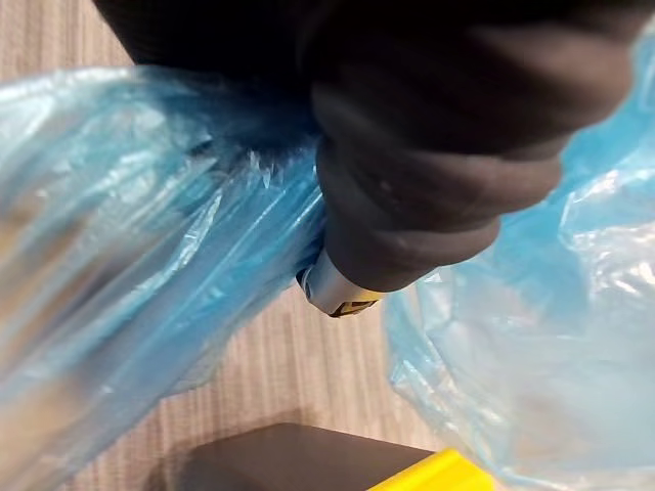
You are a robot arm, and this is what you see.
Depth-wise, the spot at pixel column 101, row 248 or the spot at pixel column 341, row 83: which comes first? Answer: the spot at pixel column 341, row 83
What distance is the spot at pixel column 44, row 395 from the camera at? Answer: about 97 mm
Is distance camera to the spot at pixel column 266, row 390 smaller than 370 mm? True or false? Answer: false
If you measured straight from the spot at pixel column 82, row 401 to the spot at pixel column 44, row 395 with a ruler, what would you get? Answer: about 11 mm
